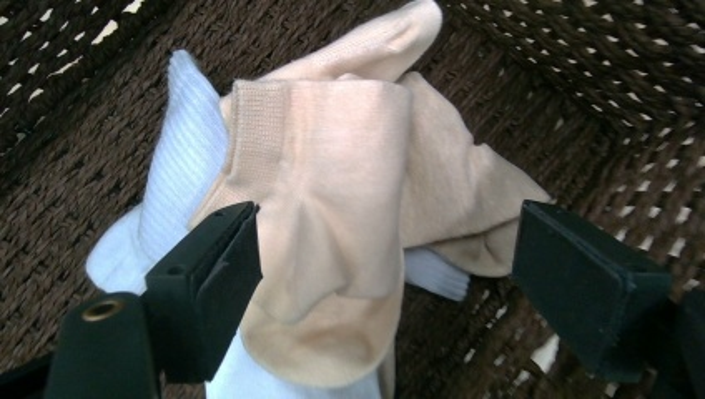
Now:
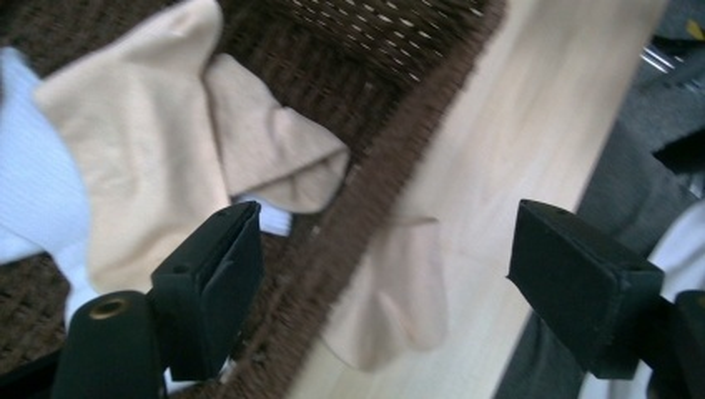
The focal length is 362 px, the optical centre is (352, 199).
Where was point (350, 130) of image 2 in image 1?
[541, 175]
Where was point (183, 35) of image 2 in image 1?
[398, 50]
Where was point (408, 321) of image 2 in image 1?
out of view
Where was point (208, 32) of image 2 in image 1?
[421, 47]
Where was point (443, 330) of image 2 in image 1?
out of view
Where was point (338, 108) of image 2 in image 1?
[527, 146]
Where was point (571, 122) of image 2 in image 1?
out of view
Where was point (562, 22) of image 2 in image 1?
out of view
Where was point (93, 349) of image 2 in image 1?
on the gripper
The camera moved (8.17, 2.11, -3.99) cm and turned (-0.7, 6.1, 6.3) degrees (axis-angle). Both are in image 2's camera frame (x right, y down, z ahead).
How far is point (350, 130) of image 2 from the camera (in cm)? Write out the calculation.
Same point in image 1: (541, 175)
Lens distortion: small
With the camera's turn undone = (541, 175) rotated by (0.7, -6.1, -6.3) degrees = (491, 154)
Shift in x = 491 - 350 = 141 px
Pixels from centre = 491 - 352 = 139 px
Depth = (focal length * move right - pixels from centre * move ahead) / shift = (362 * 8.17 - 139 * (-3.99)) / 141 = (2957.54 - (-554.61)) / 141 = 3512.15 / 141 = 24.9 cm
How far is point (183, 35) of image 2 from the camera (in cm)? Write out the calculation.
Same point in image 1: (398, 50)
Lens distortion: small
With the camera's turn undone = (398, 50) rotated by (0.7, -6.1, -6.3) degrees = (343, 44)
Shift in x = 343 - 183 = 160 px
Pixels from centre = 343 - 352 = -9 px
Depth = (focal length * move right - pixels from centre * move ahead) / shift = (362 * 8.17 - (-9) * (-3.99)) / 160 = (2957.54 - 35.91) / 160 = 2921.63 / 160 = 18.3 cm
